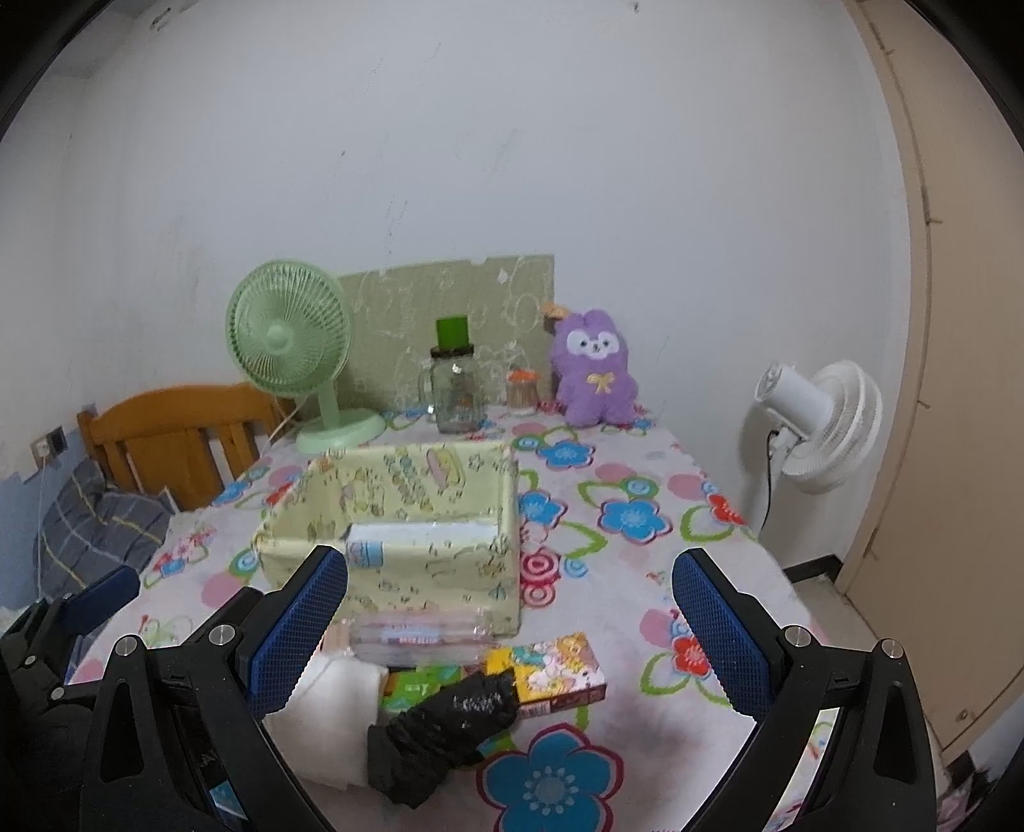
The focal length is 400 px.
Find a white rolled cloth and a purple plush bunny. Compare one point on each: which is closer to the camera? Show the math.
White rolled cloth: at (320, 711), depth ≈ 17.4 cm
Purple plush bunny: at (595, 372), depth ≈ 62.1 cm
Comparison: 17.4 < 62.1
Answer: white rolled cloth
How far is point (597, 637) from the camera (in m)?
0.267
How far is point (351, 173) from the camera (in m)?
0.579
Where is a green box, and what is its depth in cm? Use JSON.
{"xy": [419, 688], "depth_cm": 21.0}
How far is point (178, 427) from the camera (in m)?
0.735
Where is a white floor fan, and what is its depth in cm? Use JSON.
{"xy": [819, 429], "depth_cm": 58.7}
